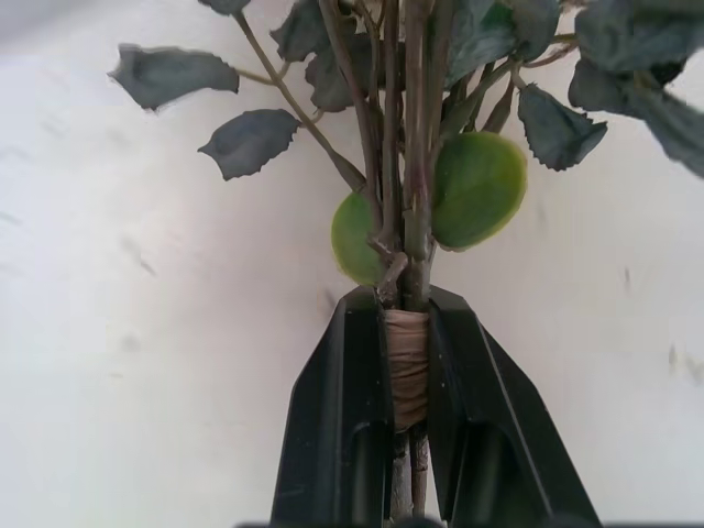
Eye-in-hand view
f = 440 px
Does the spot at 605,84 appear closer to the camera than the spot at 256,133 in this picture? Reply YES or NO. YES
Does the spot at 466,21 lie farther from the camera than the spot at 108,234? Reply YES or NO. NO
Judging from the image, how far is the spot at 424,131 from the spot at 466,21, in inches? 0.9 inches
